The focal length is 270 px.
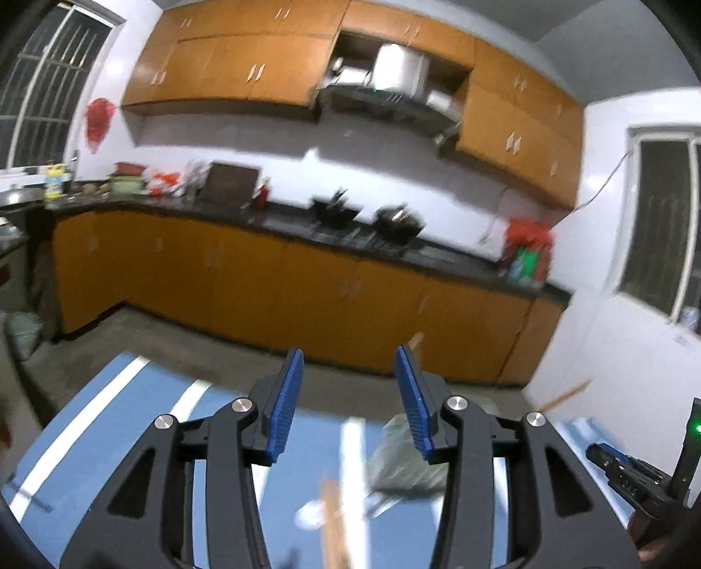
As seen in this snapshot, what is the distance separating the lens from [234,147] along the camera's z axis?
5.606 feet

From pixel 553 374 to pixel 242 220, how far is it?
2.280 metres

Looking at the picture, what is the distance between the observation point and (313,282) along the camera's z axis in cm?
142.4

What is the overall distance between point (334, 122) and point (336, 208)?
2.534 feet

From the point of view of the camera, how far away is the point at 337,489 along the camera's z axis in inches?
11.18

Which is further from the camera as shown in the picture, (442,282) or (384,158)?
(384,158)

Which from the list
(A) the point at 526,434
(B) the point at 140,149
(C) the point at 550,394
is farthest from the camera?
(B) the point at 140,149

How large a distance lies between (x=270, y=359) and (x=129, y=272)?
1144 mm

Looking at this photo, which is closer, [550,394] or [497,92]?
[497,92]

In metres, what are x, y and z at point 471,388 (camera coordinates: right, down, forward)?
(0.861, 0.735, 1.690)

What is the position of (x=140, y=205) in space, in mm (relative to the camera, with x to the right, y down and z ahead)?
(-1286, -487, 1244)

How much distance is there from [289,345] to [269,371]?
0.658ft

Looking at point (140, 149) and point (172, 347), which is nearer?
point (172, 347)

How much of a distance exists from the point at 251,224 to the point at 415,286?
93.0 centimetres

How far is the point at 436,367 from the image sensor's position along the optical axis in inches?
63.59

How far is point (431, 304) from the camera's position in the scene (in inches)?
58.28

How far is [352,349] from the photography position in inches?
61.26

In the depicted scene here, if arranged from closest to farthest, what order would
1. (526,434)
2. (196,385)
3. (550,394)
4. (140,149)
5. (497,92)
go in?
(526,434), (196,385), (497,92), (550,394), (140,149)

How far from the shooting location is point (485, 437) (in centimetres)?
6.2

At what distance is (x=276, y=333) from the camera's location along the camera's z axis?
1.514 meters

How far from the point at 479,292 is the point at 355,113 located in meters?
1.426

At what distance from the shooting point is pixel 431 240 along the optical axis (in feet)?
6.399

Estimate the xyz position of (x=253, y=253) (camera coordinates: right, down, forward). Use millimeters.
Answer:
(-511, -162, 1367)
